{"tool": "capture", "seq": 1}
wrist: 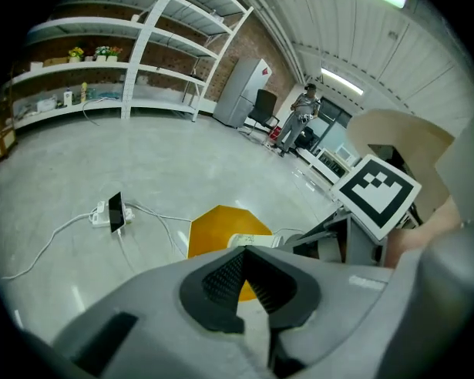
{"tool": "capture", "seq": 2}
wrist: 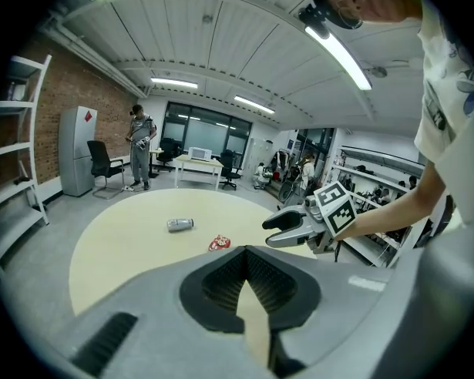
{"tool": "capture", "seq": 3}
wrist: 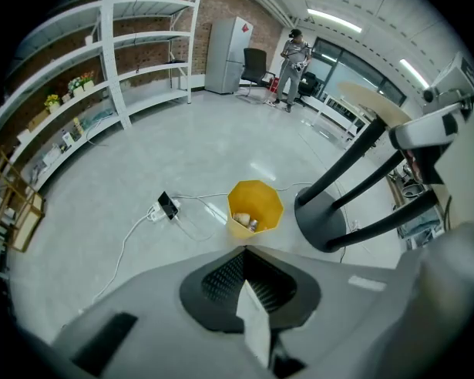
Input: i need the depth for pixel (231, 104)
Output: 5.5 feet
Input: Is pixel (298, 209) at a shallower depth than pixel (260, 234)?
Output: No
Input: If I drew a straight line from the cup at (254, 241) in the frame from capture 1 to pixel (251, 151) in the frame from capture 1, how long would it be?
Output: 5.4 feet
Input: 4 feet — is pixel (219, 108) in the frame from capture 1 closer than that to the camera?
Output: No
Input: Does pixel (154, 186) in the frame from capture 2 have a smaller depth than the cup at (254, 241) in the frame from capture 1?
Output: No
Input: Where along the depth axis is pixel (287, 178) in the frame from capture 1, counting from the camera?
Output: 5.0 feet
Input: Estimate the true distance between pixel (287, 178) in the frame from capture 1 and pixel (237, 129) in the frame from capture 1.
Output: 5.4 feet
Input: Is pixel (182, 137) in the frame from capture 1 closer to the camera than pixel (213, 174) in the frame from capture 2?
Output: Yes
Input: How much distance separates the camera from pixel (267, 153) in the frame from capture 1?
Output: 6.7 feet
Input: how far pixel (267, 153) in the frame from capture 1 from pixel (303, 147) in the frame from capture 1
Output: 8.0 feet
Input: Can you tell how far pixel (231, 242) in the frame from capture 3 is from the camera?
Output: 2.0 feet
